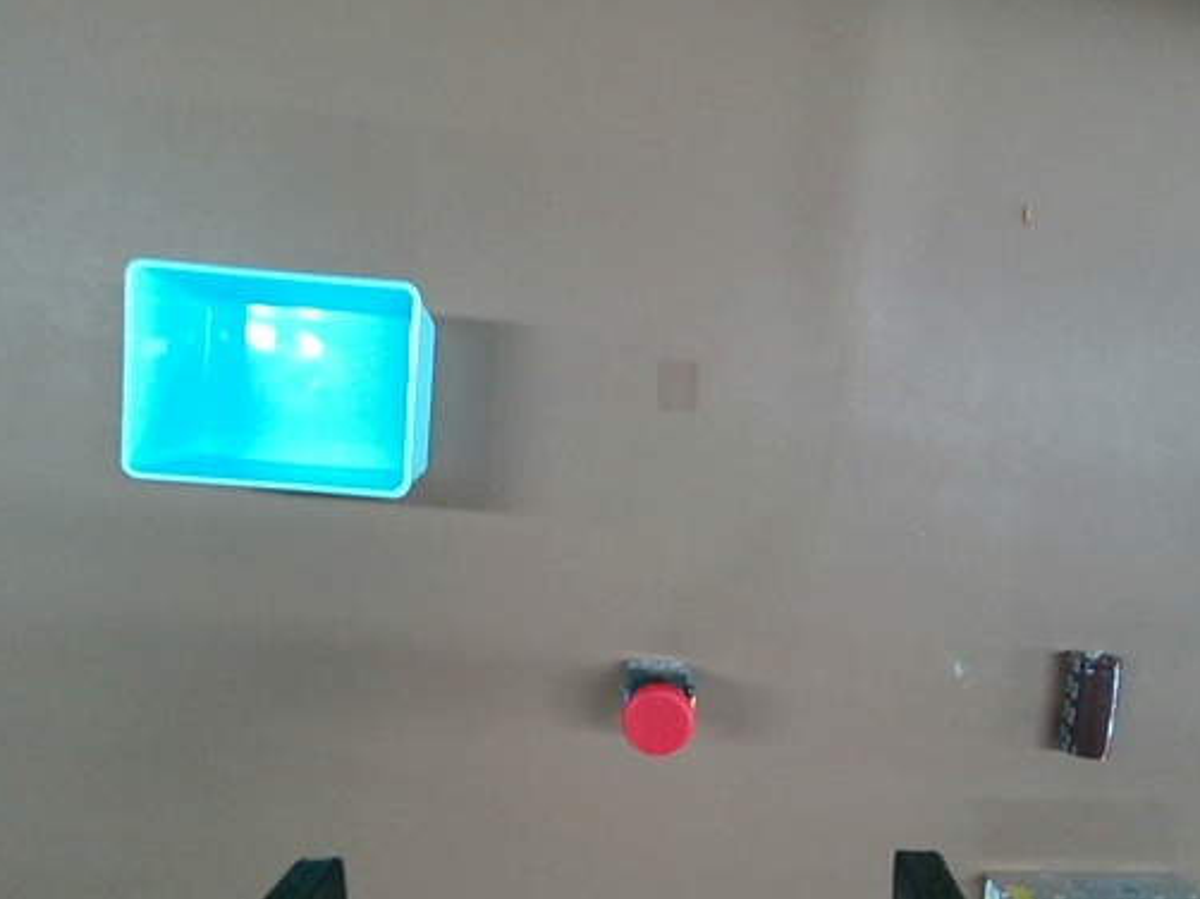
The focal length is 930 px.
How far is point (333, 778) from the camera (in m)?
0.556
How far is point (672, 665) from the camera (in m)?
0.561
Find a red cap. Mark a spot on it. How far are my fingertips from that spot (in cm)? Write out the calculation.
Where the fingertips would meet: at (625, 877), depth ≈ 16.4 cm
Red cap: at (658, 713), depth ≈ 48.7 cm
Forward = object depth − fingertip depth = 48.7 − 16.4 = 32.3 cm
Right of the fingertips ≈ -0.3 cm
Down from the fingertips ≈ 3.6 cm
Straight-line distance = √(forward² + right² + down²) = √(32.3² + (-0.3)² + 3.6²) = 32.5 cm
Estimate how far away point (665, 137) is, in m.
0.531
